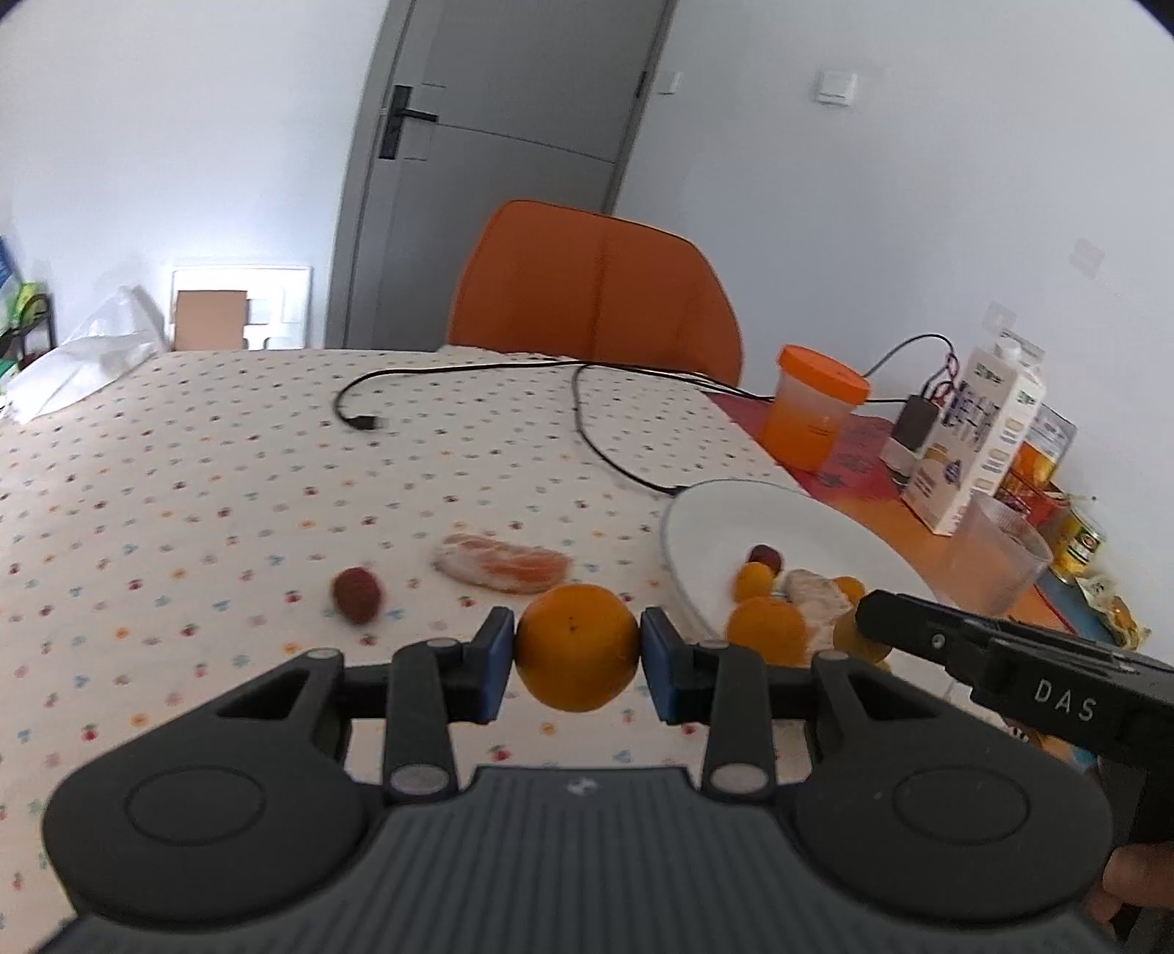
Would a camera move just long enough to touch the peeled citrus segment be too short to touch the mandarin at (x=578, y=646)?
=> no
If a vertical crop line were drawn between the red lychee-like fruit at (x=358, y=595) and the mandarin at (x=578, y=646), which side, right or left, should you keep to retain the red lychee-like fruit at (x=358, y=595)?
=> left
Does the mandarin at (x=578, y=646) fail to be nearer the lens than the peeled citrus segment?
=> no
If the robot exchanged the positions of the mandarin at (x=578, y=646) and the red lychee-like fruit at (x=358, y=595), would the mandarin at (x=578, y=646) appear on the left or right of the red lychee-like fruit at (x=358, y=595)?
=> left
